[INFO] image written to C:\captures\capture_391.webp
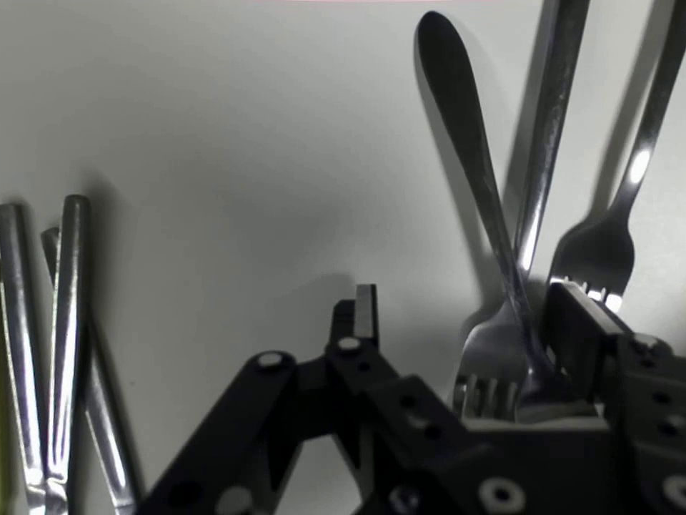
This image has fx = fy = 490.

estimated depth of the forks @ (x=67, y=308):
19cm
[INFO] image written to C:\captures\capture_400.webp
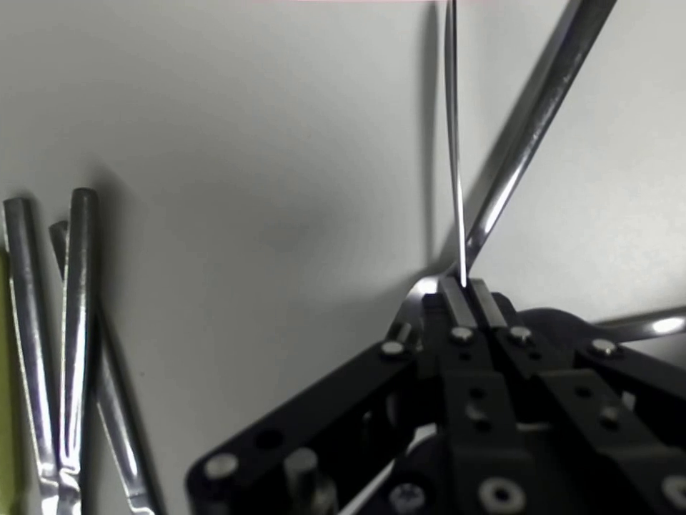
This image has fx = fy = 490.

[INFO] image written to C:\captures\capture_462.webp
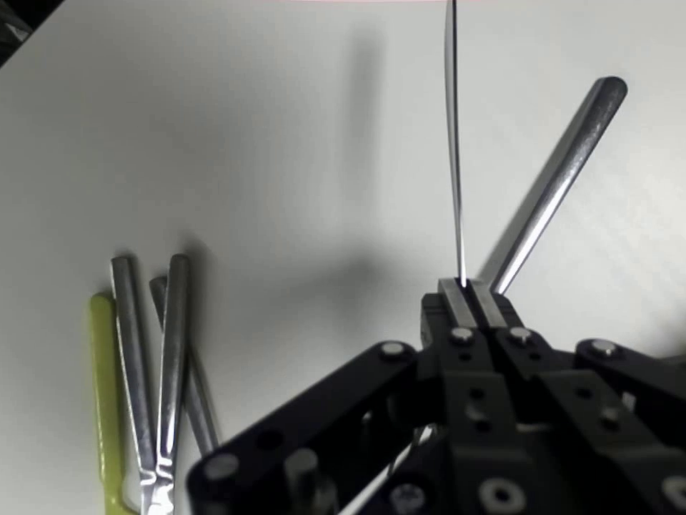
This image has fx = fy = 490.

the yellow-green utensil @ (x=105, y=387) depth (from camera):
26cm
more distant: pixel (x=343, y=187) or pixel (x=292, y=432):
pixel (x=343, y=187)
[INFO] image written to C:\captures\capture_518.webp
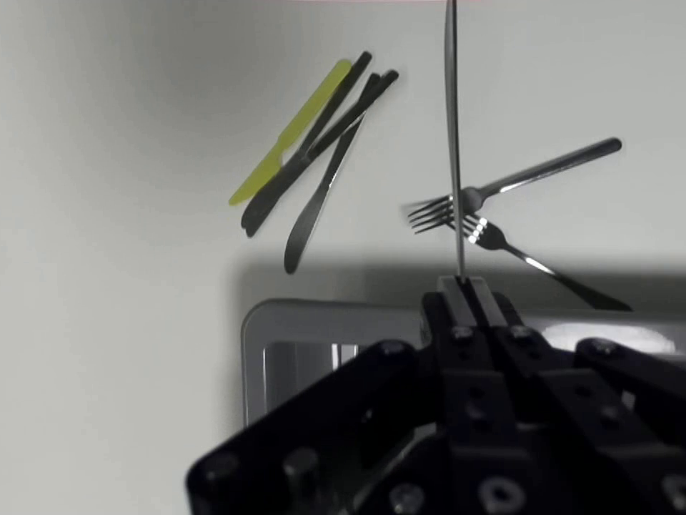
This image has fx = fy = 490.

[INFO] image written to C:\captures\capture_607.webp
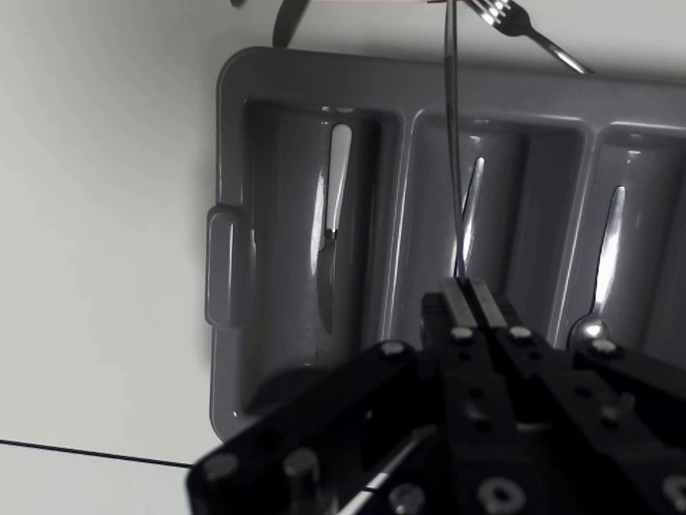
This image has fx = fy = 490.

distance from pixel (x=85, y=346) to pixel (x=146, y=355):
7cm
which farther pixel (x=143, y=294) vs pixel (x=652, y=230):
pixel (x=143, y=294)
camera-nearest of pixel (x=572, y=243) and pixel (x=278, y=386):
pixel (x=572, y=243)
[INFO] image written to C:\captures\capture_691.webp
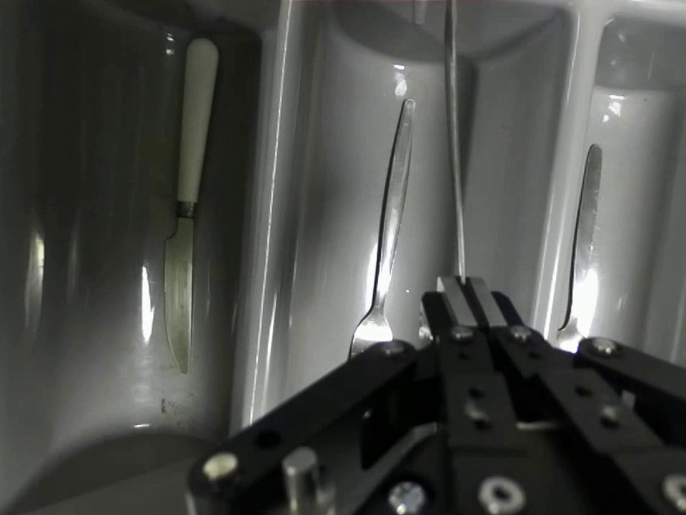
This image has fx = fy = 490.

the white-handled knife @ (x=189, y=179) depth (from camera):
30cm
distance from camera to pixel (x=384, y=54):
29cm
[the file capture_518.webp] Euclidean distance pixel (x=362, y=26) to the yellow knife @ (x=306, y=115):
10cm
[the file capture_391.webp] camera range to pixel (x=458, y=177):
17cm
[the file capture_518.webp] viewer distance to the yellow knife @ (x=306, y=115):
48cm
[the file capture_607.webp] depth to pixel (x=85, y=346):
53cm
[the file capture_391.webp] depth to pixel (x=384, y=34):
17cm
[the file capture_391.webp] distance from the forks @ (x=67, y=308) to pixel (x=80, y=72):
9cm
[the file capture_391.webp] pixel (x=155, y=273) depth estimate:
19cm
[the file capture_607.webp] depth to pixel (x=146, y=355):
53cm
